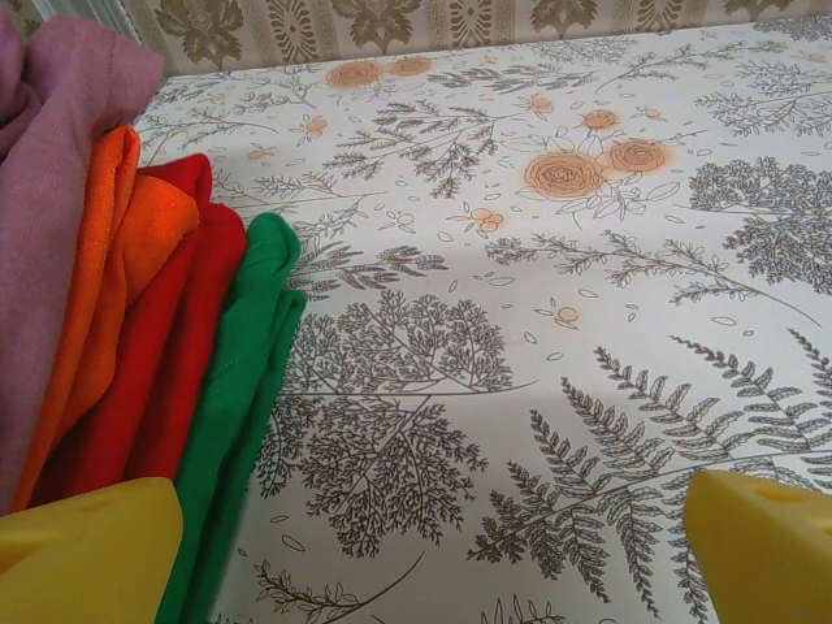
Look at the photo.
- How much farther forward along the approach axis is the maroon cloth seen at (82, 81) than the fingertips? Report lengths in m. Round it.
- 0.08 metres or so.
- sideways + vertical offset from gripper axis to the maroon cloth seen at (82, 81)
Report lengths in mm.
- Shift 94 millimetres left and 69 millimetres up.
